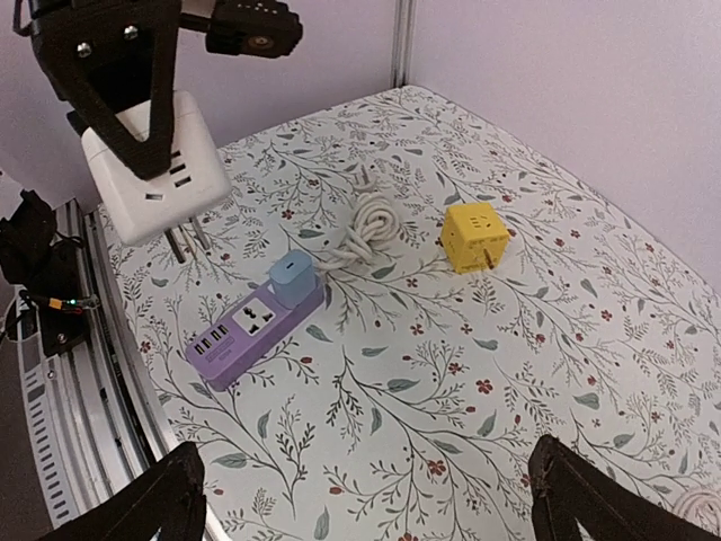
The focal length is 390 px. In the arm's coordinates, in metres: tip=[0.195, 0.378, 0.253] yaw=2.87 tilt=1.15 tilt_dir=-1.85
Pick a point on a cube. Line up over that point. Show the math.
Cube: at (474, 236)
Where the gripper would land: (362, 521)
Offset right in the image: about 0.127 m
Offset up in the image: about 0.274 m
Image right, in the arm's axes = (cos(yaw), sin(yaw)) = (cos(2.87), sin(2.87)) = (-0.963, 0.268)
Image up, in the arm's axes = (-sin(yaw), cos(yaw)) = (-0.268, -0.963)
Move = offset right * image right + offset up * image up = 0.127 * (-0.963, 0.268) + 0.274 * (-0.268, -0.963) = (-0.196, -0.230) m
Target = tip + move = (0.195, 0.378) + (-0.196, -0.230) = (-0.001, 0.148) m
Length of the move = sqrt((-0.196)^2 + (-0.230)^2) = 0.302 m
Lined up before moving (within 0.02 m)? 0.302 >= 0.02, so no
